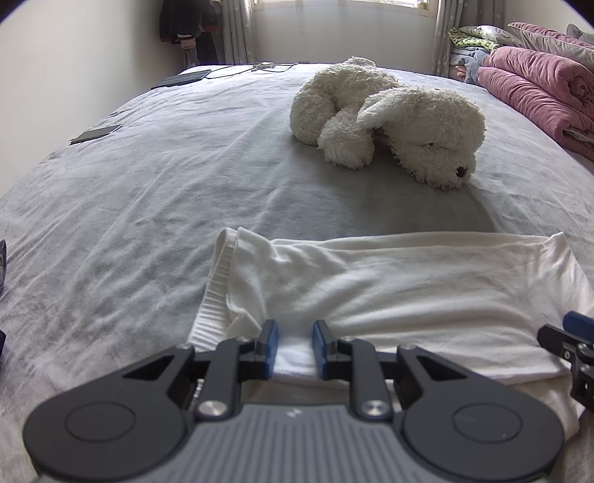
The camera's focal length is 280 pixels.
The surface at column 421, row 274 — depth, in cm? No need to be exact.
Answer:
18 cm
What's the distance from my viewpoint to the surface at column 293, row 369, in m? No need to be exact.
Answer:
0.14 m
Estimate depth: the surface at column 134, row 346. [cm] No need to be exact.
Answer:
16 cm
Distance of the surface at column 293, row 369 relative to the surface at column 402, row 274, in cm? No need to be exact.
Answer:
10 cm
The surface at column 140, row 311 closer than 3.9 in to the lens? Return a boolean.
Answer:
false
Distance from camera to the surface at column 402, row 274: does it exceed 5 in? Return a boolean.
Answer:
true
